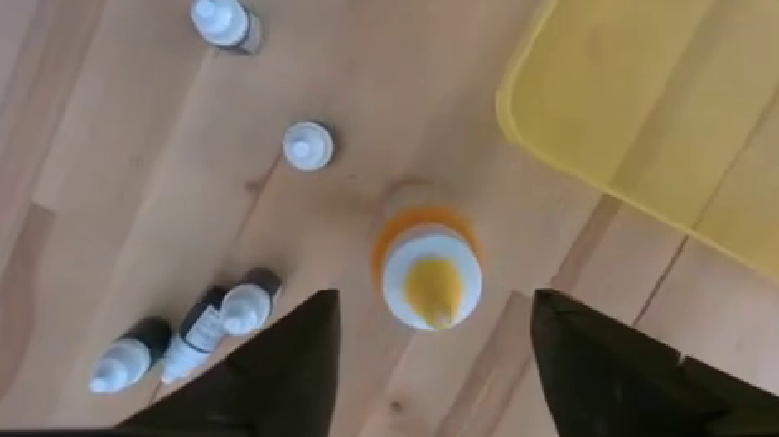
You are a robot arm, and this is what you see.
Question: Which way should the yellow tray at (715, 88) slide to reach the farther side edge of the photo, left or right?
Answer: left

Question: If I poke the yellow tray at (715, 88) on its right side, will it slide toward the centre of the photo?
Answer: yes

